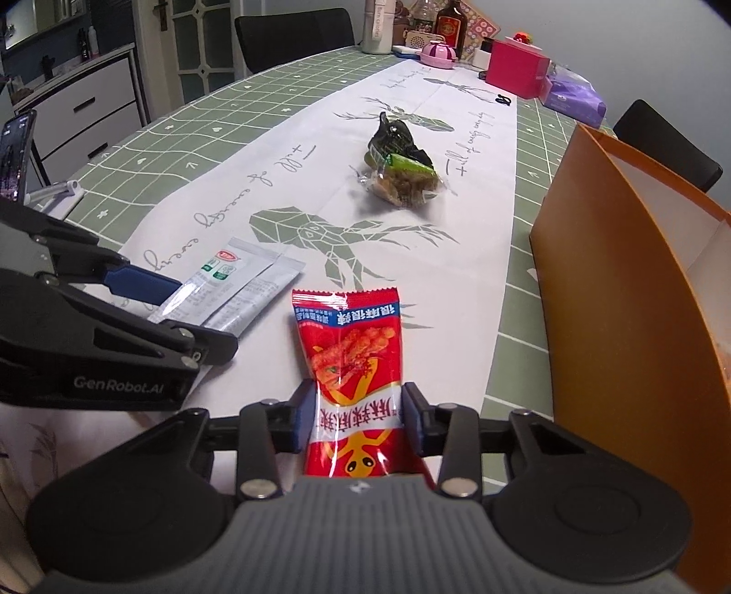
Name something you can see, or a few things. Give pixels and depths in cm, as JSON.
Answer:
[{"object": "red snack packet", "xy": [351, 361], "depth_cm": 15.4}, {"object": "orange box", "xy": [631, 292], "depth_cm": 12.4}]

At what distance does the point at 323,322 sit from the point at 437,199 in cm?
18.8

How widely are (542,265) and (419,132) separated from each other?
9.95 inches

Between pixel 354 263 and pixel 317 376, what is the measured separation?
0.356 feet

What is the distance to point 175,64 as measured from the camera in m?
1.31

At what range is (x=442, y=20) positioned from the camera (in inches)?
29.09

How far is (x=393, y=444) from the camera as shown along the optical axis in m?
0.13

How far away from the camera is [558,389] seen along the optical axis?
0.585ft

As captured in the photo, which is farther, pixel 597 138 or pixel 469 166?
pixel 469 166

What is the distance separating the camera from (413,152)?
31.7 cm

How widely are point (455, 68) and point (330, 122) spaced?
588 millimetres

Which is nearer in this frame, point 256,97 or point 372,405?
point 372,405

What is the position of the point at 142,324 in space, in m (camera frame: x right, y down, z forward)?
(-0.077, 0.005, 0.102)

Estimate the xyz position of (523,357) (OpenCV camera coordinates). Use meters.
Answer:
(0.102, 0.031, 0.199)

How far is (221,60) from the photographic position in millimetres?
1240

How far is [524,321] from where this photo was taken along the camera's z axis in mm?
217

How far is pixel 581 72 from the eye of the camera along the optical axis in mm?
683

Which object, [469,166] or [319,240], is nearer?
[319,240]
